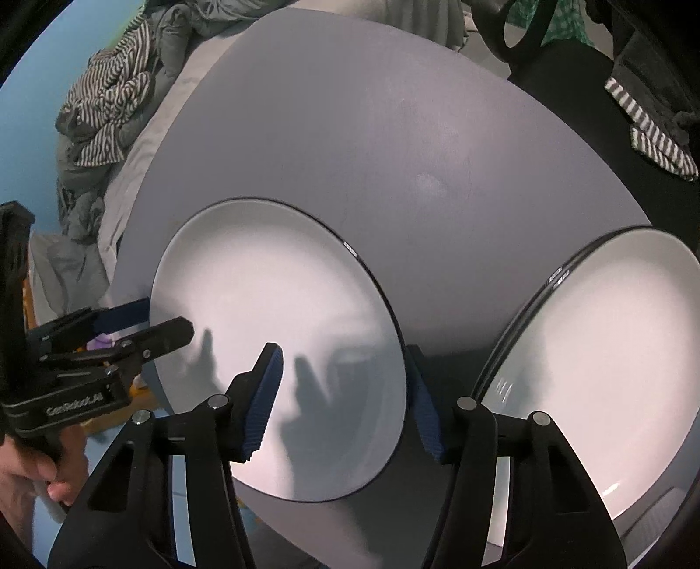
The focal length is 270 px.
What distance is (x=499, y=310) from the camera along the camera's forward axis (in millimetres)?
102

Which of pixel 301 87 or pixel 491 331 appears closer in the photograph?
pixel 491 331

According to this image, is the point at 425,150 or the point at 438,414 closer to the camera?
the point at 438,414

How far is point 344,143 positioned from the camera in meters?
0.121

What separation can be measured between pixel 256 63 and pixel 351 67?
0.255 feet

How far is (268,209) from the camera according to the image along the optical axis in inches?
3.87

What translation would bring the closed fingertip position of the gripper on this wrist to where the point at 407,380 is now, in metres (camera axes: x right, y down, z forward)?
(0.023, -0.002, -0.039)

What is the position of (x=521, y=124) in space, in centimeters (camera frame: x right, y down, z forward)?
(8.6, -7.5, 8.9)

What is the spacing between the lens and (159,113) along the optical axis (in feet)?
1.750

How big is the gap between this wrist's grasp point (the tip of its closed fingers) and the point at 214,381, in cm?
8.2

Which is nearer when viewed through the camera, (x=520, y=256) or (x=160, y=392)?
(x=520, y=256)

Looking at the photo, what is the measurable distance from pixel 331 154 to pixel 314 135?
0.017m

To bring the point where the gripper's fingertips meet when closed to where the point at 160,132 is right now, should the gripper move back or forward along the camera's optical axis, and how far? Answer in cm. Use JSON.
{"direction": "forward", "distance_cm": 40.2}

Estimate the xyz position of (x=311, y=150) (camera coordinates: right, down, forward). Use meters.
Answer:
(-0.015, -0.069, 0.127)

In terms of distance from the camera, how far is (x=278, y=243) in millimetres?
106

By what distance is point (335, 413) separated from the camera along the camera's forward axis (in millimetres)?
109

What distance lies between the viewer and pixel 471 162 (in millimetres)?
101

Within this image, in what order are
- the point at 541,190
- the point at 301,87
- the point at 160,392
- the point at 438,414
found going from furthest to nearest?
the point at 160,392 > the point at 301,87 > the point at 541,190 > the point at 438,414

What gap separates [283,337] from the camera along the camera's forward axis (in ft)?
0.396

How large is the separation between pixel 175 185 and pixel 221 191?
0.188 feet

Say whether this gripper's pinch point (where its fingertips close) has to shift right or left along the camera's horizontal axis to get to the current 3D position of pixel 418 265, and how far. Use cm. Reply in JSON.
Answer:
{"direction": "right", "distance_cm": 3.3}

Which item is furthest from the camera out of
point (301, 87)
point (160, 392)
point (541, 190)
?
point (160, 392)

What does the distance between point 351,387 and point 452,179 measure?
9.9cm

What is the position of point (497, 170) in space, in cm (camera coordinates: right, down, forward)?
(6.9, -5.0, 9.7)

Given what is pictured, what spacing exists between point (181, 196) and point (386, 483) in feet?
0.776

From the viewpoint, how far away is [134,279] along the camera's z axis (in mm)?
202

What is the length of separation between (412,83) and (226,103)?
0.417ft
